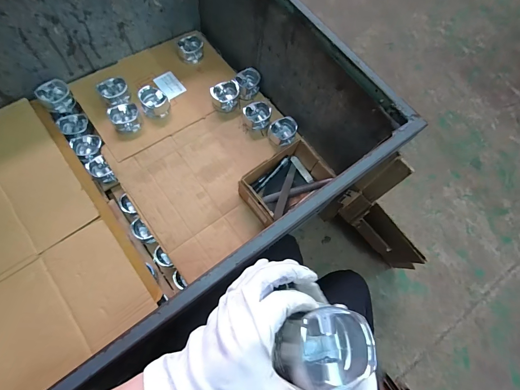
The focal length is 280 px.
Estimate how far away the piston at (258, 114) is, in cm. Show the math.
Endpoints: (242, 114), (271, 114)
Physical size ≈ 8.2 cm
Size in the image = 271 − 242 = 29 px
Distance from the camera = focal length × physical size / size in the image = 280 × 8.2 / 29 = 79.2 cm
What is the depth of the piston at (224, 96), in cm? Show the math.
Endpoints: (224, 81), (224, 112)
Physical size ≈ 8.9 cm
Size in the image = 112 − 81 = 31 px
Distance from the camera = focal length × physical size / size in the image = 280 × 8.9 / 31 = 80.4 cm
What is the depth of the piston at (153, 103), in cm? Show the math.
Endpoints: (139, 100), (169, 100)
Physical size ≈ 8.3 cm
Size in the image = 169 − 139 = 30 px
Distance from the camera = focal length × physical size / size in the image = 280 × 8.3 / 30 = 77.5 cm
